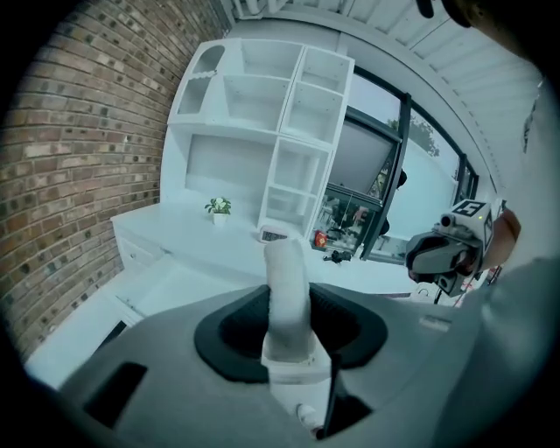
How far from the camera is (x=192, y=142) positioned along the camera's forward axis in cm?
81.4

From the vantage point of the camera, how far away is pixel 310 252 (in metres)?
0.615

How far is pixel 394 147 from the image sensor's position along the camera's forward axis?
1104 mm

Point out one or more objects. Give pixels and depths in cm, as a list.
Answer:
- white cylinder [286, 294]: 9.3 cm

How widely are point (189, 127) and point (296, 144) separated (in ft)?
2.195

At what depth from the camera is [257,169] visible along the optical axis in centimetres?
91.9

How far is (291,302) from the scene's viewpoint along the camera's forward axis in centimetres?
9.1

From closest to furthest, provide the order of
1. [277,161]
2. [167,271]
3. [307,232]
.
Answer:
1. [167,271]
2. [307,232]
3. [277,161]

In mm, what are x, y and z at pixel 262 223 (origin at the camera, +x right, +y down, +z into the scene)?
(-119, 4, 764)

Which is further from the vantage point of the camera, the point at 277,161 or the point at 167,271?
the point at 277,161

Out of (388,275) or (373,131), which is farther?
(388,275)

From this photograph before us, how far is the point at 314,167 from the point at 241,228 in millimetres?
636

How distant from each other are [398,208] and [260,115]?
177.8cm

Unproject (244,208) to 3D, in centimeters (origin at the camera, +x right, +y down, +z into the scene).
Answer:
(-27.3, -10.3, 93.1)

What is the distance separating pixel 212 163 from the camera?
888mm

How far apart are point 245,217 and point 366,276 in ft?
4.273

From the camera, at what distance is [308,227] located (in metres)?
0.722

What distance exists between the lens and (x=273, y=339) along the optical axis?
9.0cm
